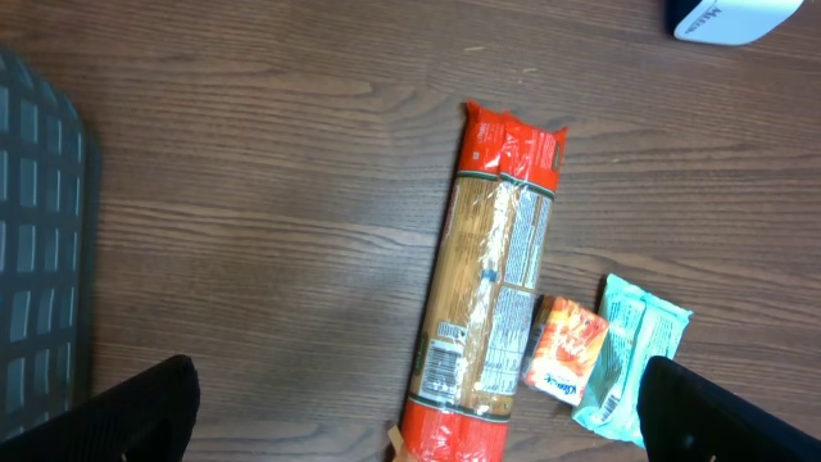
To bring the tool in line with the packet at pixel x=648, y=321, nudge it right.
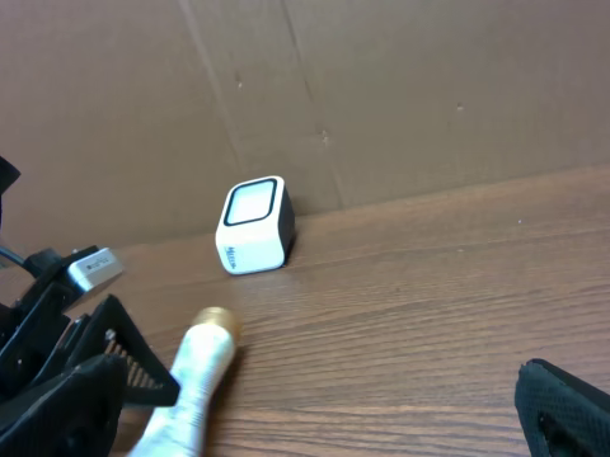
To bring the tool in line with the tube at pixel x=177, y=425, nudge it left.
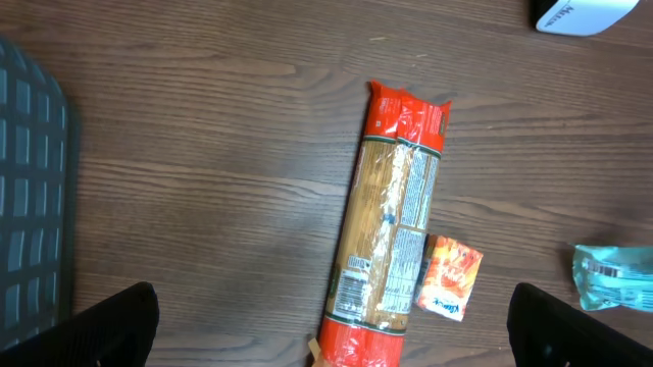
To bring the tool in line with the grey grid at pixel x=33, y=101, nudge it left.
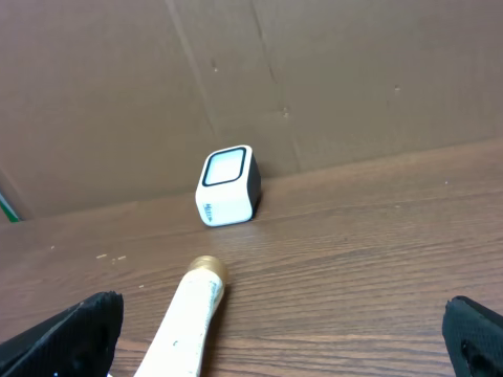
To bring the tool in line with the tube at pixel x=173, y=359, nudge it left.
